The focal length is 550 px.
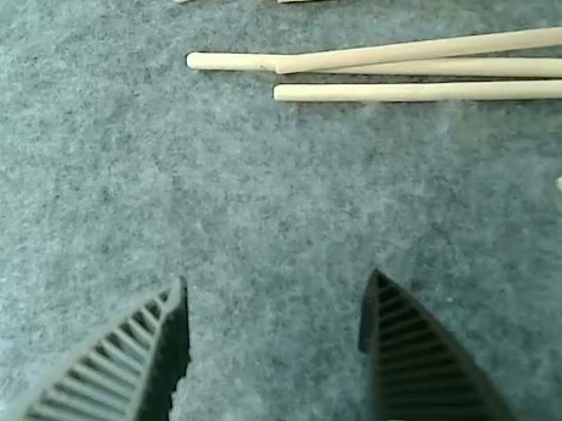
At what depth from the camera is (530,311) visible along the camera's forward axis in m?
0.15

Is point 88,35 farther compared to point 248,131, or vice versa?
point 88,35

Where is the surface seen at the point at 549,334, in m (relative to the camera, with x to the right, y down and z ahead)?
(0.070, 0.033, 0.151)

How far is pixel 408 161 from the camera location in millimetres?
173

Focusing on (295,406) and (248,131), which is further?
(248,131)

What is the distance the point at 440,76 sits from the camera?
7.22 inches

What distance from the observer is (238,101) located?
19.0 cm

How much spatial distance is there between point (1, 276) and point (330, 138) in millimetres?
118

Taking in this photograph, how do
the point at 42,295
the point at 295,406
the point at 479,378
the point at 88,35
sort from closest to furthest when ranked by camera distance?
the point at 479,378 < the point at 295,406 < the point at 42,295 < the point at 88,35

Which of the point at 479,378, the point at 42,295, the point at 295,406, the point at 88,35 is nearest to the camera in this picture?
the point at 479,378

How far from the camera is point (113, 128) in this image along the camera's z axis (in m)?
0.19

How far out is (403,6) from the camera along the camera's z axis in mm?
194

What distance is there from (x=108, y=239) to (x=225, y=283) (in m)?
0.04

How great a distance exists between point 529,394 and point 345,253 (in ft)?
0.19

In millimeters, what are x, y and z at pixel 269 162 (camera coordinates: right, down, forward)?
(-4, -16, 180)

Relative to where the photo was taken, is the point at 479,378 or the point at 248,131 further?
the point at 248,131

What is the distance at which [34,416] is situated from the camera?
8.5 centimetres

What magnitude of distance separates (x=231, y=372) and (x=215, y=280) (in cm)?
2.8

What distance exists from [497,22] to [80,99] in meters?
0.15

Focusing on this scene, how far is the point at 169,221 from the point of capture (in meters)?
0.18

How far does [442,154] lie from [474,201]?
0.058 feet

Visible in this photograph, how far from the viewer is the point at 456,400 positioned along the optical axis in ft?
0.30

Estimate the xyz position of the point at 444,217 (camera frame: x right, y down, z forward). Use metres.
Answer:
(0.048, 0.002, 0.165)
